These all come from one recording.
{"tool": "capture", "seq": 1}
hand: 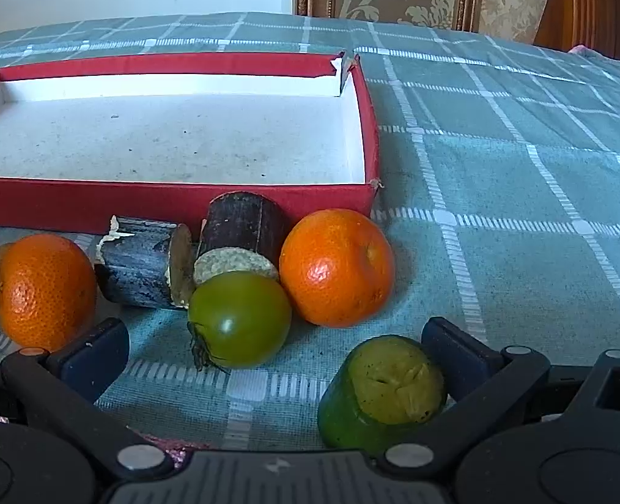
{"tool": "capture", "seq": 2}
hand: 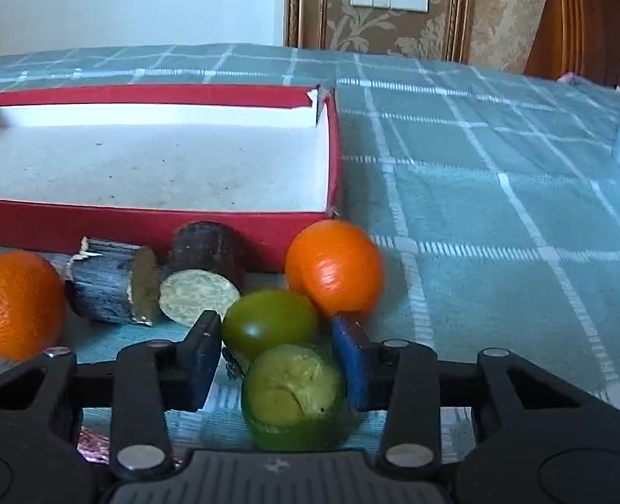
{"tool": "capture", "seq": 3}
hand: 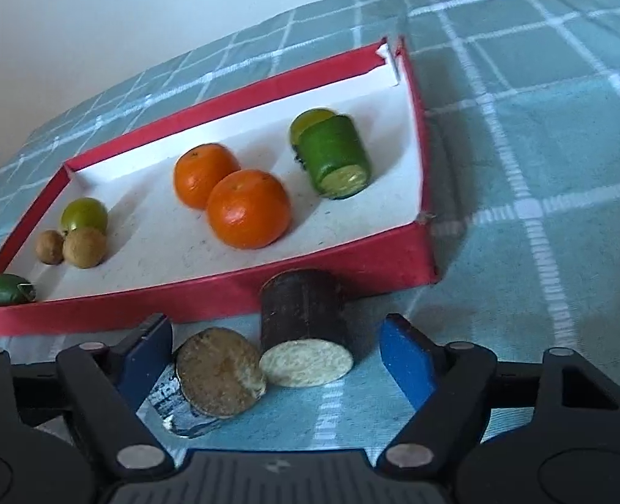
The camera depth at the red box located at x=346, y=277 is 0.178 m.
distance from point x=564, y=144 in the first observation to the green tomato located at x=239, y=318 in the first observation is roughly 0.306 m
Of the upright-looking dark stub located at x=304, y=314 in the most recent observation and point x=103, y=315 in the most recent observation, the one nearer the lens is the upright-looking dark stub located at x=304, y=314 in the most recent observation.
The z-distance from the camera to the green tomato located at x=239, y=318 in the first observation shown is 0.138 m.
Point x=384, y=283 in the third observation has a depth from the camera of 0.181 m.
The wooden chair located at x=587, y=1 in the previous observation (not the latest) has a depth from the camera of 0.834 m.
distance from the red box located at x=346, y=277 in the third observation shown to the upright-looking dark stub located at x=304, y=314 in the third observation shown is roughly 0.030 m
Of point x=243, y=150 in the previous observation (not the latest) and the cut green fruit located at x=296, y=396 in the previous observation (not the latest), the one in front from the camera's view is the cut green fruit located at x=296, y=396 in the previous observation (not the latest).
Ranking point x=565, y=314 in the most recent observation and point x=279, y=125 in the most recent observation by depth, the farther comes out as point x=279, y=125 in the most recent observation.
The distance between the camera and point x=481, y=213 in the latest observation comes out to 0.197 m.
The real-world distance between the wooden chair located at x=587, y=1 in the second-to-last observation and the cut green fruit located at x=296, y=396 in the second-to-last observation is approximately 1.177 m.
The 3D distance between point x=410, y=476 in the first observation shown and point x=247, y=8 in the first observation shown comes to 0.940 m.
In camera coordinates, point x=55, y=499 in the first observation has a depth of 0.044 m.
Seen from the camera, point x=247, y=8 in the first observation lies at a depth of 0.825 m.
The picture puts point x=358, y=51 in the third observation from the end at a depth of 0.457 m.
